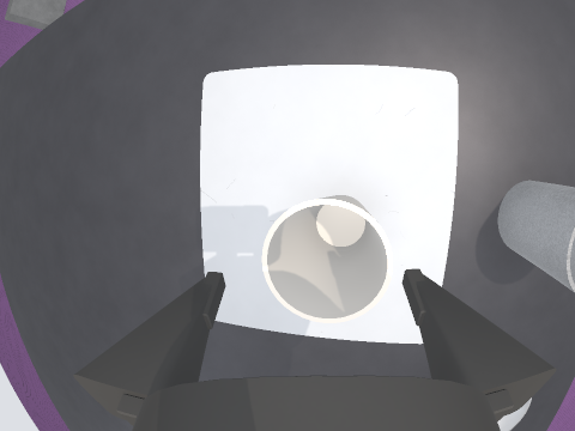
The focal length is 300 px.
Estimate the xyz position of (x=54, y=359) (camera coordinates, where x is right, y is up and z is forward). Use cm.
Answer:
(-51.9, -31.3, 45.9)

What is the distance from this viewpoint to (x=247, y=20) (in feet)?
0.802

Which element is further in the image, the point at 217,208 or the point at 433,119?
the point at 217,208

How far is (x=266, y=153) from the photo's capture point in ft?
0.862

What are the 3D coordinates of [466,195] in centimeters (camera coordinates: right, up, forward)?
(15.6, 1.7, 22.6)

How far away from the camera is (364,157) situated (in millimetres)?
243

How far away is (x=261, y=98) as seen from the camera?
0.255 metres

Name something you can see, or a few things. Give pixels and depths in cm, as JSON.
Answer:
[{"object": "mug", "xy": [554, 226], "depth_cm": 13.5}, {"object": "cup", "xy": [327, 260], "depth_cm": 22.9}]

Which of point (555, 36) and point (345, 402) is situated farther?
point (555, 36)

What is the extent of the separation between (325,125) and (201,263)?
186mm

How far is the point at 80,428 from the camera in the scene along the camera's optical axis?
51.9 centimetres

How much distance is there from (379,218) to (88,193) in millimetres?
354

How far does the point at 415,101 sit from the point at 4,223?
0.742m

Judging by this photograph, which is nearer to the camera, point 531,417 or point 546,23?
point 546,23

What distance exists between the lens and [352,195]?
25.1 centimetres

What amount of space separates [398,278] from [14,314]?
830mm

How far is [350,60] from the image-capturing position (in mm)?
230

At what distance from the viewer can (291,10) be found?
23.3cm
